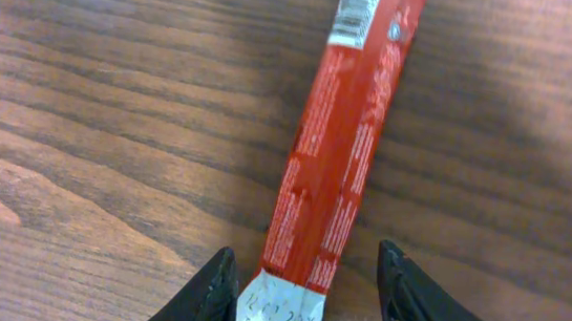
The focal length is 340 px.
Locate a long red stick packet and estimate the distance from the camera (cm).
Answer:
(337, 143), 11.1 cm

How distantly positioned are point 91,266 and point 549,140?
0.568ft

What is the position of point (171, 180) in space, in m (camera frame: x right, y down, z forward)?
(-0.044, 0.008, 0.133)

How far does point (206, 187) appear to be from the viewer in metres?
0.130

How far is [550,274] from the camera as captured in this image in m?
0.108

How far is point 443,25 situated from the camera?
0.423 feet

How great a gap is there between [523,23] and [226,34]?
0.118 meters

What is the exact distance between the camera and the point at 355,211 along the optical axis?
0.364 ft

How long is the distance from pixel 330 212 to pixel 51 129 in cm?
12.1

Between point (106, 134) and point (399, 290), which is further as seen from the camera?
point (106, 134)

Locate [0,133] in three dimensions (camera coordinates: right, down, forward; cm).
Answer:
(-12.0, -1.1, 14.8)

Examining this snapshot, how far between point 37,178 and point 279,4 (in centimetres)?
12.2

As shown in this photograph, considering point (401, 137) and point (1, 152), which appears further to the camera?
point (1, 152)

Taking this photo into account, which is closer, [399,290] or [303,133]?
[399,290]

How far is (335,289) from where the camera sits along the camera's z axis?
117 millimetres

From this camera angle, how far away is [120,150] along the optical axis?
13.8 centimetres

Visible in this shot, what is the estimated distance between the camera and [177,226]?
129 mm

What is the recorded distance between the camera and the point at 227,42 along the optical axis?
5.55 inches
